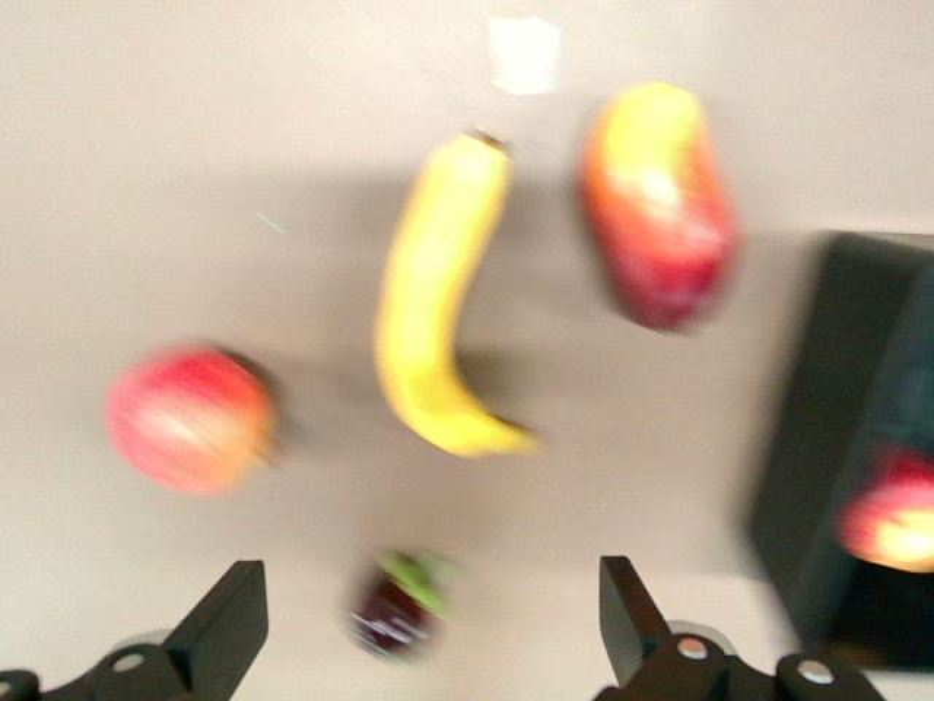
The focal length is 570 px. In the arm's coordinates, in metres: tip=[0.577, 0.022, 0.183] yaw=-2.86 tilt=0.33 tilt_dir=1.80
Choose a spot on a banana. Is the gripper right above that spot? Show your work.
Banana: at (438, 307)
Spot straight below the gripper: (458, 330)
Offset right in the picture ≈ -0.008 m
Offset up in the picture ≈ 0.027 m
Picture right, in the arm's axes = (cos(yaw), sin(yaw)) = (cos(-2.86), sin(-2.86)) = (-0.961, -0.278)
Picture up, in the arm's axes = (-sin(yaw), cos(yaw)) = (0.278, -0.961)
Move = offset right × picture right + offset up × picture up = -0.008 × (-0.961, -0.278) + 0.027 × (0.278, -0.961) = (0.015, -0.024) m
New position = tip + move = (0.577, 0.022) + (0.015, -0.024) = (0.592, -0.002) m
Length of the move = √(0.015² + (-0.024)²) = 0.028 m
Lined up (within 0.02 m)? 0.028 ≥ 0.02, so no
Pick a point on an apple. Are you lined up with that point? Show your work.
Apple: at (893, 514)
Spot straight below the gripper: (458, 330)
Offset right in the picture ≈ 0.247 m
Offset up in the picture ≈ -0.094 m
Picture right, in the arm's axes = (cos(yaw), sin(yaw)) = (cos(-2.86), sin(-2.86)) = (-0.961, -0.278)
Picture up, in the arm's axes = (-sin(yaw), cos(yaw)) = (0.278, -0.961)
Move = offset right × picture right + offset up × picture up = 0.247 × (-0.961, -0.278) + (-0.094) × (0.278, -0.961) = (-0.263, 0.022) m
New position = tip + move = (0.577, 0.022) + (-0.263, 0.022) = (0.314, 0.044) m
Length of the move = √((-0.263)² + 0.022²) = 0.264 m
Lined up (within 0.02 m)? 0.264 ≥ 0.02, so no
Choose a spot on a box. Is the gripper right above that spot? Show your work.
Box: at (839, 438)
Spot straight below the gripper: (458, 330)
Offset right in the picture ≈ 0.197 m
Offset up in the picture ≈ -0.036 m
Picture right, in the arm's axes = (cos(yaw), sin(yaw)) = (cos(-2.86), sin(-2.86)) = (-0.961, -0.278)
Picture up, in the arm's axes = (-sin(yaw), cos(yaw)) = (0.278, -0.961)
Move = offset right × picture right + offset up × picture up = 0.197 × (-0.961, -0.278) + (-0.036) × (0.278, -0.961) = (-0.199, -0.020) m
New position = tip + move = (0.577, 0.022) + (-0.199, -0.020) = (0.378, 0.002) m
Length of the move = √((-0.199)² + (-0.020)²) = 0.200 m
Lined up (within 0.02 m)? 0.200 ≥ 0.02, so no
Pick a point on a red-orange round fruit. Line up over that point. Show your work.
Red-orange round fruit: at (190, 419)
Spot straight below the gripper: (458, 330)
Offset right in the picture ≈ -0.138 m
Offset up in the picture ≈ -0.023 m
Picture right, in the arm's axes = (cos(yaw), sin(yaw)) = (cos(-2.86), sin(-2.86)) = (-0.961, -0.278)
Picture up, in the arm's axes = (-sin(yaw), cos(yaw)) = (0.278, -0.961)
Move = offset right × picture right + offset up × picture up = -0.138 × (-0.961, -0.278) + (-0.023) × (0.278, -0.961) = (0.126, 0.060) m
New position = tip + move = (0.577, 0.022) + (0.126, 0.060) = (0.703, 0.082) m
Length of the move = √(0.126² + 0.060²) = 0.140 m
Lined up before the move (within 0.02 m)? 0.140 ≥ 0.02, so no
